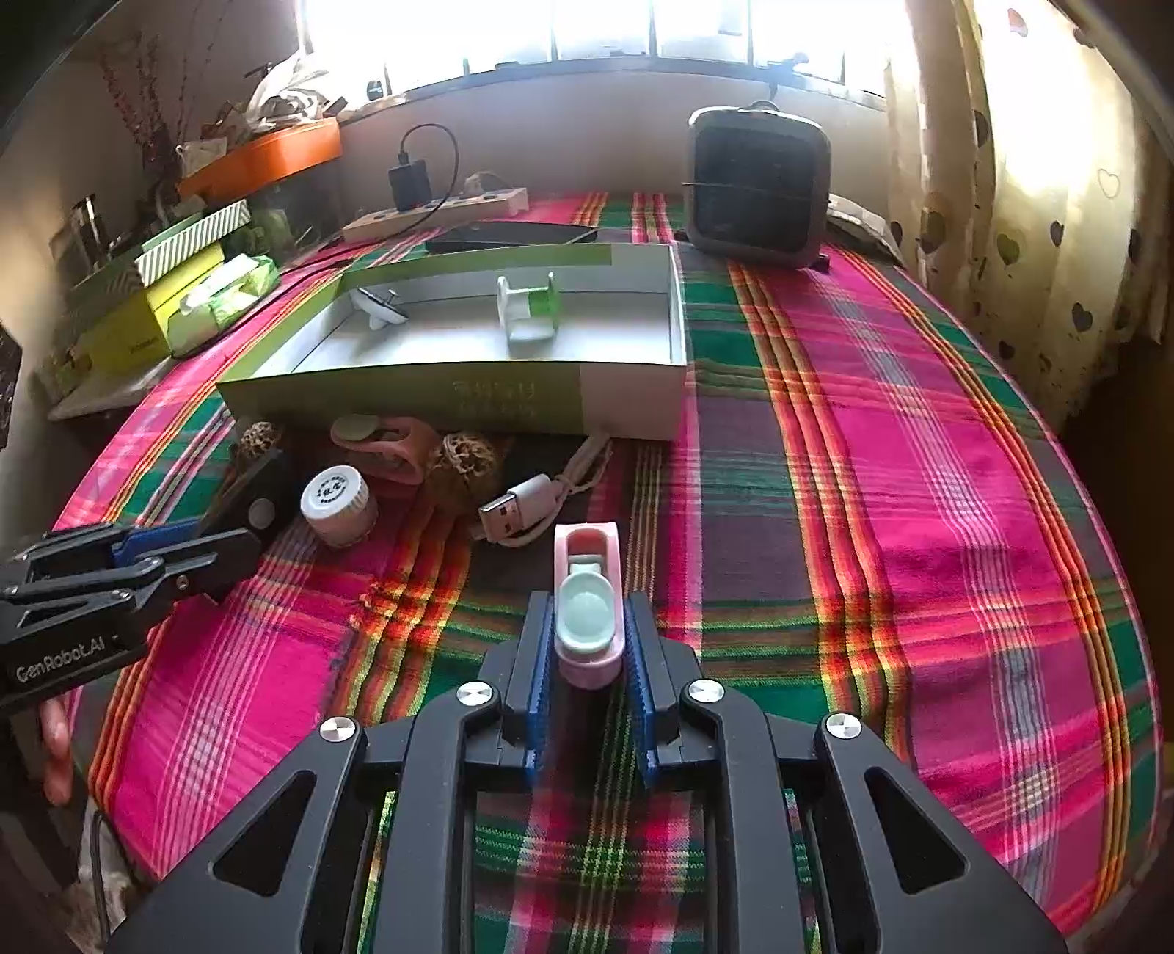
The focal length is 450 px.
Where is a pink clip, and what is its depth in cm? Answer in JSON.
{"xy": [588, 581], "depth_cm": 11.2}
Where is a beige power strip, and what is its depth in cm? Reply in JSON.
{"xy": [503, 203], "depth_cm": 44.9}
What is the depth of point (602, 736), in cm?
10.5
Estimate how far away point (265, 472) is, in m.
0.148
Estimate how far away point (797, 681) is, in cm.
11.0
